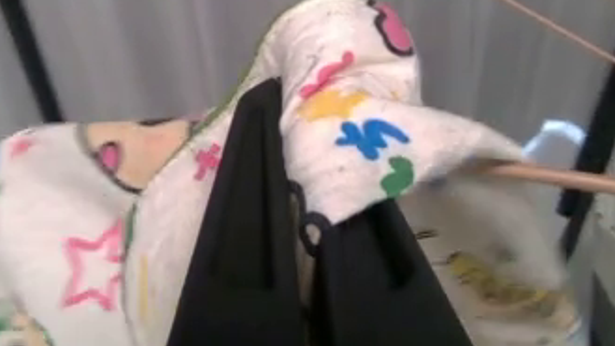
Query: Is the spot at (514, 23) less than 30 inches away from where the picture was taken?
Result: no
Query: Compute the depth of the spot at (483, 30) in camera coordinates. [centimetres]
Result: That's 140.4 centimetres.
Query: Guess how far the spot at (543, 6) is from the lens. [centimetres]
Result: The camera is 144.0 centimetres from the spot at (543, 6).
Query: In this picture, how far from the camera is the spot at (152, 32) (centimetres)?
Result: Depth: 117.6 centimetres.
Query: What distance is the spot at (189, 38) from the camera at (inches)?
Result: Approximately 47.8 inches.
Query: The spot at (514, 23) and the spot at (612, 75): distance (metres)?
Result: Straight line: 0.637 metres.
